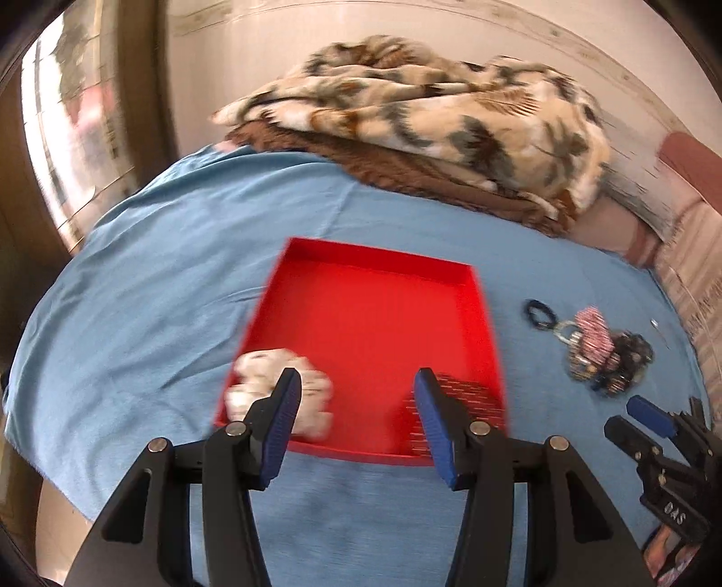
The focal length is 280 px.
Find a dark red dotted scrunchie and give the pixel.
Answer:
[469, 398]

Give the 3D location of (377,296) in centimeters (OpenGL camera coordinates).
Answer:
(2.1, 0.7, -32.0)

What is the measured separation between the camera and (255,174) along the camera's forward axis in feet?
1.634

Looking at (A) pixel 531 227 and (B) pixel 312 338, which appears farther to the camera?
(A) pixel 531 227

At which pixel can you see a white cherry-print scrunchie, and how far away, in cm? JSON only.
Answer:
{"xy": [312, 393], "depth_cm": 20.9}

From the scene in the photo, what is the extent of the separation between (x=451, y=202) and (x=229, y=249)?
42.8 cm

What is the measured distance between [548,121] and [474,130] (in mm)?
180

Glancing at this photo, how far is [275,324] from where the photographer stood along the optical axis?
277mm

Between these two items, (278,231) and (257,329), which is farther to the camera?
(278,231)

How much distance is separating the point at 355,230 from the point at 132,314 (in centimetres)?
33.7

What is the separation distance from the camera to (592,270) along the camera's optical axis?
17.35 inches

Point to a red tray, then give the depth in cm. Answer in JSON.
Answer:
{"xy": [379, 267], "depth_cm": 34.8}

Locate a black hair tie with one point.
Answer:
(539, 314)

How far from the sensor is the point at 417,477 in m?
0.193

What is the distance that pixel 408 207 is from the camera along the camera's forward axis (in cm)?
48.5

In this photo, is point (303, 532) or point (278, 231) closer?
point (303, 532)

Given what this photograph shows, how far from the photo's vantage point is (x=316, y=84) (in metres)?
0.482

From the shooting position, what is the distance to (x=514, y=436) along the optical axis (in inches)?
8.67

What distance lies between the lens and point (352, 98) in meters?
0.475

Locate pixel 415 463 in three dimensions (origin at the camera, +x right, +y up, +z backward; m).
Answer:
(0.045, -0.128, -0.193)

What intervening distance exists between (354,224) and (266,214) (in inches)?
5.75

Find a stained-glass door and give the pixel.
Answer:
(72, 136)
